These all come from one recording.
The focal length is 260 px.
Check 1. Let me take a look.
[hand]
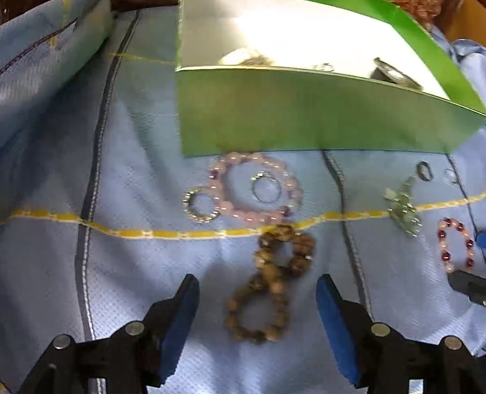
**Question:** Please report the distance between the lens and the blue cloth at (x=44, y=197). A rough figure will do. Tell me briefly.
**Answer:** Around 13 cm.

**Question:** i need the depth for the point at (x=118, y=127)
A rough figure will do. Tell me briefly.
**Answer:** It's about 16 cm away.

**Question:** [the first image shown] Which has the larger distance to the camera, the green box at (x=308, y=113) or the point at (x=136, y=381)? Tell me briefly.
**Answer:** The green box at (x=308, y=113) is farther.

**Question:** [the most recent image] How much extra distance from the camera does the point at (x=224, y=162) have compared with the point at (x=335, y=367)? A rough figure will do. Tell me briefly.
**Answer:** 5 cm, approximately.

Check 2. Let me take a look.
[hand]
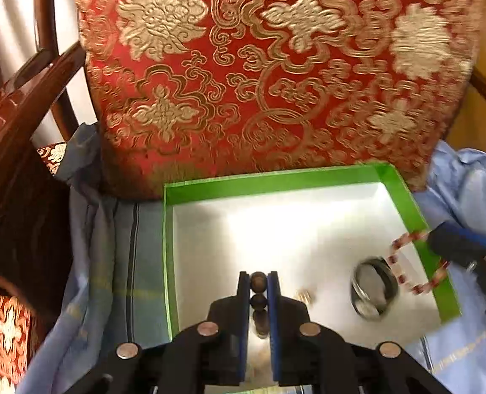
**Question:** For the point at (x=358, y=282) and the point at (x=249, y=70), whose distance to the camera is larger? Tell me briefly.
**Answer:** Looks like the point at (x=358, y=282).

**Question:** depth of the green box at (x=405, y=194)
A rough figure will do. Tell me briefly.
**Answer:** Looks like 27 cm.

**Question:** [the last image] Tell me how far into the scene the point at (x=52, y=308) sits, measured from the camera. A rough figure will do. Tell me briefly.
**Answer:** Roughly 18 cm from the viewpoint.

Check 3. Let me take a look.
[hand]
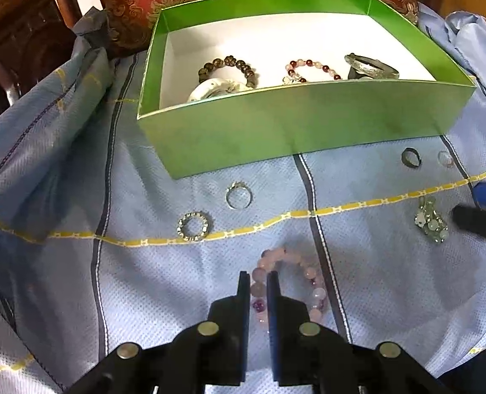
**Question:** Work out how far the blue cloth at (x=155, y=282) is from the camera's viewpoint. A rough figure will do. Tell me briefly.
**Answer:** Close to 16 cm.

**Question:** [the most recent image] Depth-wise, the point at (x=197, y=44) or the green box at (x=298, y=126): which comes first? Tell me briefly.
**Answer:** the green box at (x=298, y=126)

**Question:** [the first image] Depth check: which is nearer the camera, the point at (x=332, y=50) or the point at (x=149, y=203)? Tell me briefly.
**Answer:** Closer: the point at (x=149, y=203)

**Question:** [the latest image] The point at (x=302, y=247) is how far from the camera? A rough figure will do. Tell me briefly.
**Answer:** Depth: 17 cm.

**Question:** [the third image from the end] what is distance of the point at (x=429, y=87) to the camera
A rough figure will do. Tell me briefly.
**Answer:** 22 cm from the camera.

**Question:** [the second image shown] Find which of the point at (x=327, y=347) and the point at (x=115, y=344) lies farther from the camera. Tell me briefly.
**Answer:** The point at (x=115, y=344) lies farther out.

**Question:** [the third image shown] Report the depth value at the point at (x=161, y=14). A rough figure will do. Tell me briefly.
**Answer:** It's roughly 24 cm from the lens.

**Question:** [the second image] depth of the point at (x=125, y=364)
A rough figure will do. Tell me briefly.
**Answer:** 6 cm or so.

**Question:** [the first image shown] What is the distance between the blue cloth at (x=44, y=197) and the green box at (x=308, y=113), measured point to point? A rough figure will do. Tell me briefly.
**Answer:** About 17 cm.

